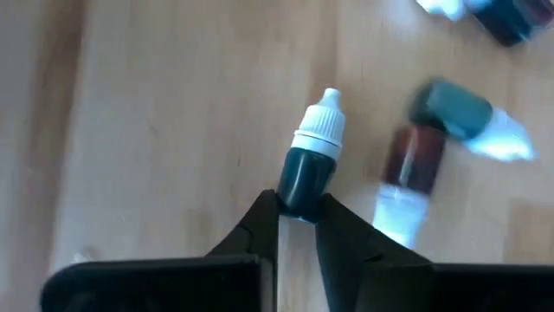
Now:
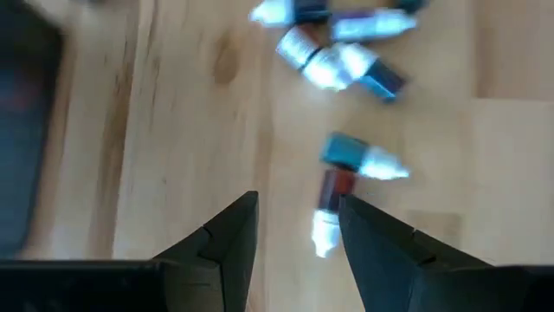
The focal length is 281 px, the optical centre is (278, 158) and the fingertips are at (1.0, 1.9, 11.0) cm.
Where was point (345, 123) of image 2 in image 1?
[444, 66]
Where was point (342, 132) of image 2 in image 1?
[449, 81]
